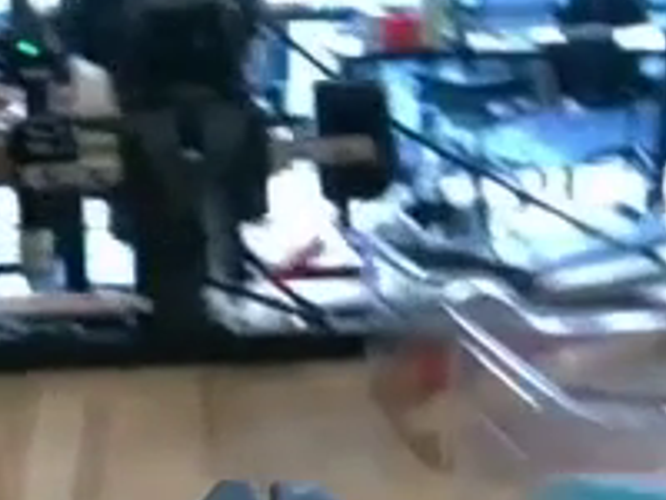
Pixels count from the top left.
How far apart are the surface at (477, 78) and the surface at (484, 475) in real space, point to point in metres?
roughly 4.3 m

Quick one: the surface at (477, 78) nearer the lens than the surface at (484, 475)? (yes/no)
no

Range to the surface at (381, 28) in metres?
roughly 4.7 m

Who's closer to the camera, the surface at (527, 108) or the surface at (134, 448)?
the surface at (134, 448)

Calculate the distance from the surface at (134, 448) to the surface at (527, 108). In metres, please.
roughly 4.3 m

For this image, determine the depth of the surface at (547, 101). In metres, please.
roughly 4.7 m

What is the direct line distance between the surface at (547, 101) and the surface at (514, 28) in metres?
roughly 0.3 m

